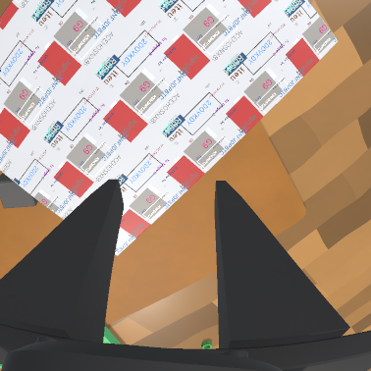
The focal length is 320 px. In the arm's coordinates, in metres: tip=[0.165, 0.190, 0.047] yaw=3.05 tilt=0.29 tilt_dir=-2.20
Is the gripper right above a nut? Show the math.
Nut: pixel (206, 345)
Going straight down, the gripper lands at: (157, 120)
Offset right in the picture ≈ 0.048 m
Offset up in the picture ≈ -0.318 m
Picture right, in the arm's axes = (cos(yaw), sin(yaw)) = (cos(3.05), sin(3.05)) = (-0.996, 0.091)
Picture up, in the arm's axes = (-sin(yaw), cos(yaw)) = (-0.091, -0.996)
Move = offset right × picture right + offset up × picture up = 0.048 × (-0.996, 0.091) + (-0.318) × (-0.091, -0.996) = (-0.019, 0.321) m
Target = tip + move = (0.165, 0.190) + (-0.019, 0.321) = (0.146, 0.511) m
Distance to move = √((-0.019)² + 0.321²) = 0.322 m
Lined up (within 0.02 m)? 0.322 ≥ 0.02, so no
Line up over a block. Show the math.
Block: pixel (13, 194)
Going straight down, the gripper lands at: (157, 120)
Offset right in the picture ≈ -0.125 m
Offset up in the picture ≈ -0.066 m
Picture right, in the arm's axes = (cos(yaw), sin(yaw)) = (cos(3.05), sin(3.05)) = (-0.996, 0.091)
Picture up, in the arm's axes = (-sin(yaw), cos(yaw)) = (-0.091, -0.996)
Move = offset right × picture right + offset up × picture up = -0.125 × (-0.996, 0.091) + (-0.066) × (-0.091, -0.996) = (0.131, 0.054) m
Target = tip + move = (0.165, 0.190) + (0.131, 0.054) = (0.296, 0.244) m
Distance to move = √(0.131² + 0.054²) = 0.142 m
Lined up to begin with (within 0.02 m)? 0.142 ≥ 0.02, so no
